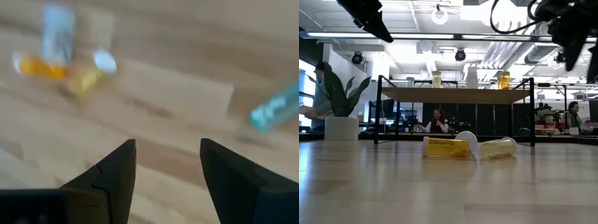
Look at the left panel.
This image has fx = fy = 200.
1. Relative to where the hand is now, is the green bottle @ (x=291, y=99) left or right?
right
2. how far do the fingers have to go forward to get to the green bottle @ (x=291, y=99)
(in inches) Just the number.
3.2
